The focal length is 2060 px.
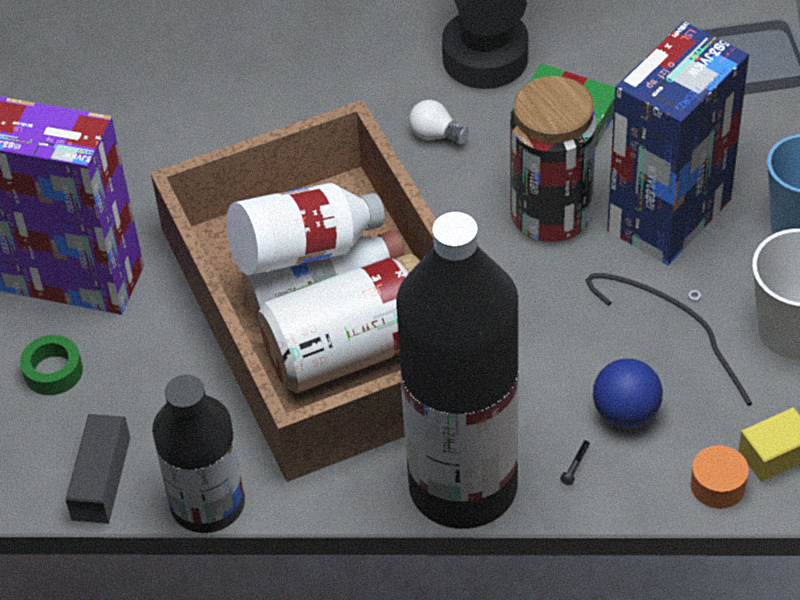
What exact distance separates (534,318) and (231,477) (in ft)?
1.038

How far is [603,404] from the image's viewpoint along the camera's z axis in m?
1.650

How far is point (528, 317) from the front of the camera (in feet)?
5.763

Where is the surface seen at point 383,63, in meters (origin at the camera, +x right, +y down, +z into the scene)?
(-0.016, -0.225, 1.958)

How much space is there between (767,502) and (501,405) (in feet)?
0.844

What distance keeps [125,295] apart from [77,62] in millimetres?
310

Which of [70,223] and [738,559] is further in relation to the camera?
[738,559]

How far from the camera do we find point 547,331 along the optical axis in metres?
1.746

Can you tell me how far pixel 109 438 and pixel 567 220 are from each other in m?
0.438

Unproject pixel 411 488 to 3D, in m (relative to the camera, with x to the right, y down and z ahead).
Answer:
(0.009, 0.149, 1.630)

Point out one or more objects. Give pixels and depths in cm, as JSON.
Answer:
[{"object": "block", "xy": [98, 468], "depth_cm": 163.6}]

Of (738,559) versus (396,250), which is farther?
(738,559)

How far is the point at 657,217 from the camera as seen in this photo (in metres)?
1.750

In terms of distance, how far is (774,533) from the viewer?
5.284 feet

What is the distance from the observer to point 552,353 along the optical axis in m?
1.731

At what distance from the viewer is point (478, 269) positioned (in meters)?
1.428

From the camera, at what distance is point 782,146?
1764 millimetres

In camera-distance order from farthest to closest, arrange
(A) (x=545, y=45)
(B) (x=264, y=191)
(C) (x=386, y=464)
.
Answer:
(A) (x=545, y=45)
(B) (x=264, y=191)
(C) (x=386, y=464)
